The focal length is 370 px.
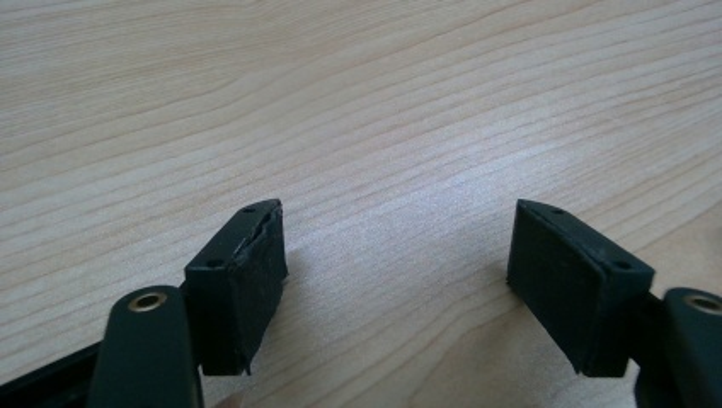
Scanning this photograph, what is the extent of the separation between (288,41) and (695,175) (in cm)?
15.8

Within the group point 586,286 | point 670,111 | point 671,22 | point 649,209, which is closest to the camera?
point 586,286

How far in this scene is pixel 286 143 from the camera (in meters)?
0.13

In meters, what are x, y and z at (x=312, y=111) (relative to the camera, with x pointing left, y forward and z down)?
(0.018, 0.136, -0.034)

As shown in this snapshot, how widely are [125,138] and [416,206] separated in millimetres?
105

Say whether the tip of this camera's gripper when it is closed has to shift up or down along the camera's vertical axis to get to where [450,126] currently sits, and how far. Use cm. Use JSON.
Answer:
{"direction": "up", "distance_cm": 3.5}

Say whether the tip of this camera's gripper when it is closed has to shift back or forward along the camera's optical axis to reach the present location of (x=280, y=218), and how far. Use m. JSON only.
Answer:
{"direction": "back", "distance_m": 0.025}

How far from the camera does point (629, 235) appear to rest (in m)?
0.11

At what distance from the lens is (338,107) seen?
0.451 feet

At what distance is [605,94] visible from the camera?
0.463 ft

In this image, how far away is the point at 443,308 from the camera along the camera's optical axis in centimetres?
10.0

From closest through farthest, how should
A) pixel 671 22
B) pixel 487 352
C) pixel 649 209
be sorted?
pixel 487 352
pixel 649 209
pixel 671 22

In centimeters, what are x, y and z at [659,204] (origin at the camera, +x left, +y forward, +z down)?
(-9.5, 11.7, 0.0)

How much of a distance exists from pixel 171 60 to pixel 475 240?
13.9 centimetres

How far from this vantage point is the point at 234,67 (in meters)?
0.15

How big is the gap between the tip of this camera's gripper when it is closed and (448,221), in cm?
1.7

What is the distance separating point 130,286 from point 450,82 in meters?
0.13

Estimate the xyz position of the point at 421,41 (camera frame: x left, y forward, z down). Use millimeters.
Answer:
(-26, 157, -69)

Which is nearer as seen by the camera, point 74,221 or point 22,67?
point 74,221

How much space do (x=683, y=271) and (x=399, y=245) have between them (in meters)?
0.08

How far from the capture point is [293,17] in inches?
6.51

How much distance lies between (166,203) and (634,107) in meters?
0.17

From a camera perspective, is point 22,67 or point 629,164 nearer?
point 629,164

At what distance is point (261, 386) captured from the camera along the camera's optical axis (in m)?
0.09

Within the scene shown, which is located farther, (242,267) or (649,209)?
(649,209)

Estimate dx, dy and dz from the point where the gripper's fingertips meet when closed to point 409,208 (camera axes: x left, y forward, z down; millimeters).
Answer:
(-6, 3, -6)

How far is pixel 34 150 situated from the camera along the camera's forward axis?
12.8 centimetres
